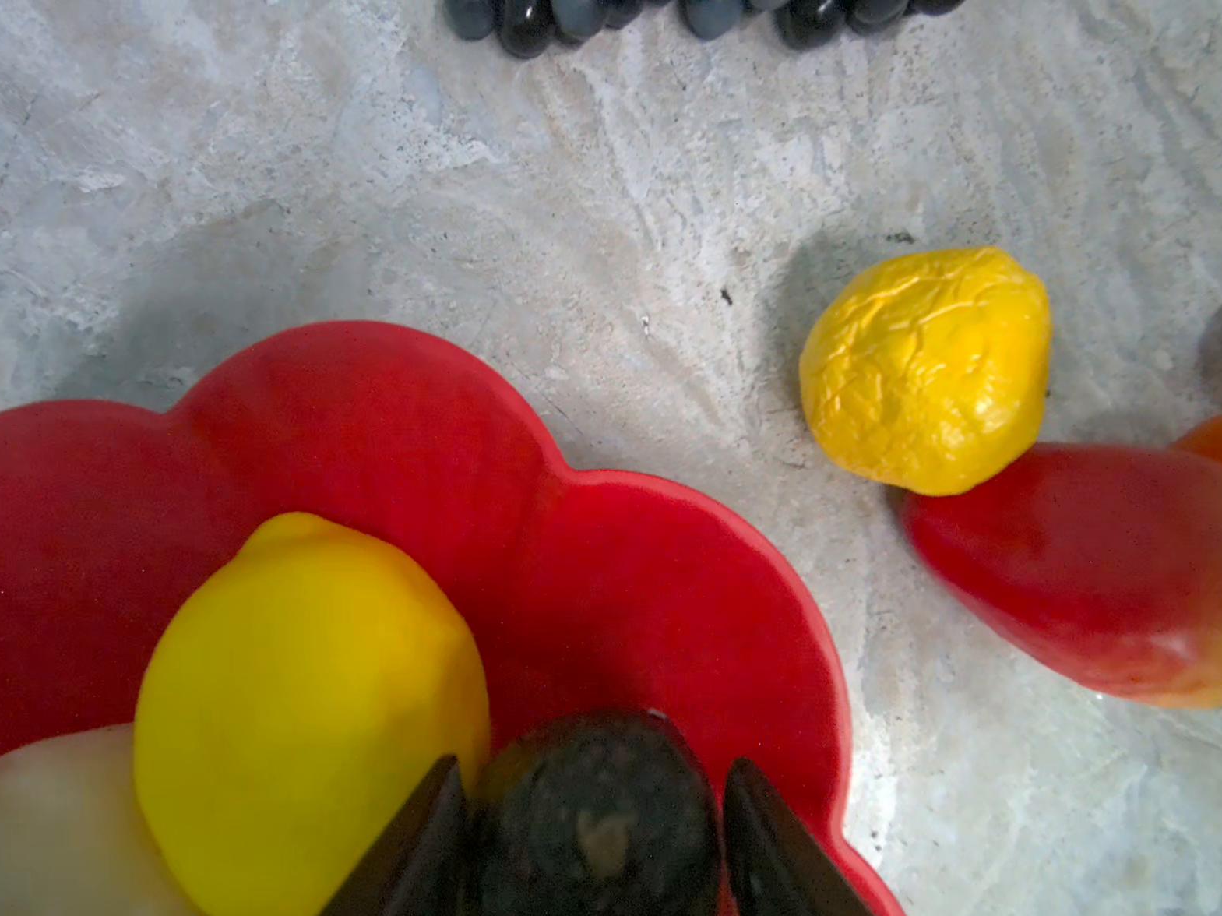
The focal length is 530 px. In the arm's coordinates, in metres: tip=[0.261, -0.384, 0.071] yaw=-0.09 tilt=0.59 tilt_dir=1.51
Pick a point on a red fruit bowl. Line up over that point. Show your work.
Red fruit bowl: pixel (34, 553)
Spot straight below the gripper: (587, 784)
Error right in the image: about -0.127 m
Error up in the image: about 0.039 m
Image right, in the arm's axes = (cos(yaw), sin(yaw)) = (cos(-0.09), sin(-0.09)) = (0.996, -0.090)
Image up, in the arm's axes = (-sin(yaw), cos(yaw)) = (0.090, 0.996)
Move = error right * image right + error up * image up = -0.127 * (0.996, -0.090) + 0.039 * (0.090, 0.996) = (-0.123, 0.050) m
Goal = tip + move = (0.261, -0.384) + (-0.123, 0.050) = (0.138, -0.334) m
Length of the move = sqrt((-0.123)^2 + 0.050^2) = 0.133 m
Lined up before moving (within 0.02 m)? 0.133 >= 0.02, so no
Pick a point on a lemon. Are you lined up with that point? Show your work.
Lemon: pixel (927, 348)
Spot straight below the gripper: (587, 784)
Error right in the image: about 0.075 m
Error up in the image: about 0.080 m
Image right, in the arm's axes = (cos(yaw), sin(yaw)) = (cos(-0.09), sin(-0.09)) = (0.996, -0.090)
Image up, in the arm's axes = (-sin(yaw), cos(yaw)) = (0.090, 0.996)
Move = error right * image right + error up * image up = 0.075 * (0.996, -0.090) + 0.080 * (0.090, 0.996) = (0.082, 0.073) m
Goal = tip + move = (0.261, -0.384) + (0.082, 0.073) = (0.343, -0.311) m
Length of the move = sqrt(0.082^2 + 0.073^2) = 0.110 m
Lined up (within 0.02 m)? 0.110 >= 0.02, so no
